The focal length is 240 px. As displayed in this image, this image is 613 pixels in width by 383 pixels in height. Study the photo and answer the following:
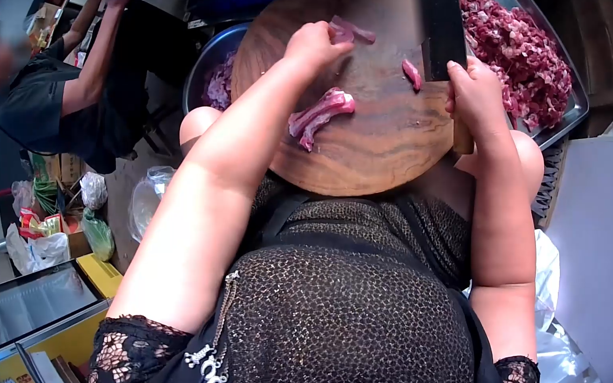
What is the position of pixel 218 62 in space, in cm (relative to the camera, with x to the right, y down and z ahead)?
(-35.2, -50.5, 82.2)

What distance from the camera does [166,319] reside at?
0.13 metres

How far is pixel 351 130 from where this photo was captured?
0.40m

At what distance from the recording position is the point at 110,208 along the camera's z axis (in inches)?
46.97

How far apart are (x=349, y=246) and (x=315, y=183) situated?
16.1cm

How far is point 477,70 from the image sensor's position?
0.21 meters

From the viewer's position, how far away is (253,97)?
273 mm

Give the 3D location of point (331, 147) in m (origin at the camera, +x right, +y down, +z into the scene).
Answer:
(0.043, -0.075, 0.411)

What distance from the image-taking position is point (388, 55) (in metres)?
0.37

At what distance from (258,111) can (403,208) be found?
0.27 metres

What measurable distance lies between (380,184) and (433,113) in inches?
6.01

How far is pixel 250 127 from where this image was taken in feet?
0.83

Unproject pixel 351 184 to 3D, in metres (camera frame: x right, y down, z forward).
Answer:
(0.076, -0.011, 0.406)

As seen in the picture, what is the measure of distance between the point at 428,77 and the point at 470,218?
22.0 centimetres

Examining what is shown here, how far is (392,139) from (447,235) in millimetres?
179

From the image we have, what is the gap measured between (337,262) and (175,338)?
15.6 cm

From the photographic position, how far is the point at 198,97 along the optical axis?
0.82 metres

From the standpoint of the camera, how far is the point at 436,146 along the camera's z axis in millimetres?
359
